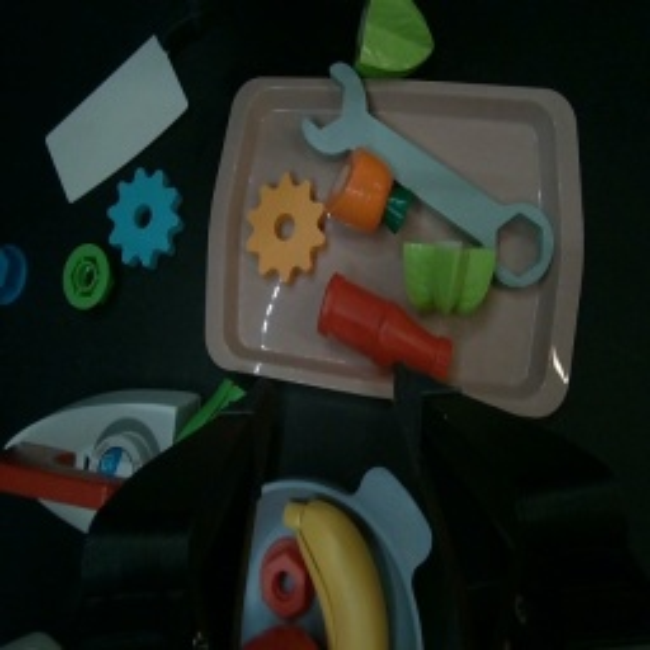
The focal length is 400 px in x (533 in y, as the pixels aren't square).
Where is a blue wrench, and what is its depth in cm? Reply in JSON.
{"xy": [450, 194], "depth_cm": 24.4}
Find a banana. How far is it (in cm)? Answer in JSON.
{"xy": [341, 567], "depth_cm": 19.8}
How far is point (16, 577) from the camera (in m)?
0.27
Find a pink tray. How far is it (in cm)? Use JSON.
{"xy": [514, 356], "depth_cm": 23.9}
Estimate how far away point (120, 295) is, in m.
0.28
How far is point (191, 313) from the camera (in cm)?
27.3
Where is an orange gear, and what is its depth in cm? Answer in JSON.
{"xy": [283, 250], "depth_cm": 26.1}
